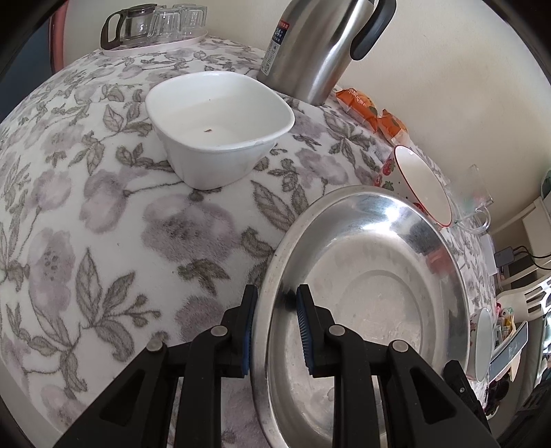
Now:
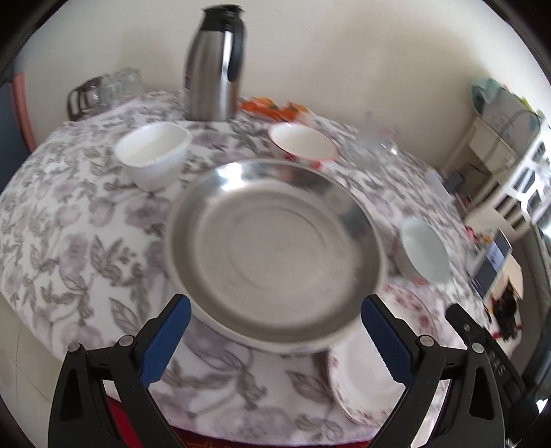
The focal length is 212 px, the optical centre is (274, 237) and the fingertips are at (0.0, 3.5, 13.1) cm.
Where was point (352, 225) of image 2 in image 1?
[455, 321]
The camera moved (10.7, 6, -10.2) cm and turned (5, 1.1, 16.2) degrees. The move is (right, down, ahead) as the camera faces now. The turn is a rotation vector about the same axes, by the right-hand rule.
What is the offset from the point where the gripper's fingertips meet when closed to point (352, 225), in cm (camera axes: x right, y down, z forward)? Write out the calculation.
Same point in image 1: (455, 321)
Lens distortion: too large to triangulate
Estimated depth: about 25.5 cm
Right of the camera: about 9.9 cm
Down from the camera: about -1.5 cm
Offset = (right, down, depth) - fingertips = (9.9, -1.5, 25.5) - (0.0, 3.5, 13.1) = (9.9, -5.0, 12.4) cm
If I closed now, would that point be between the fingertips? no
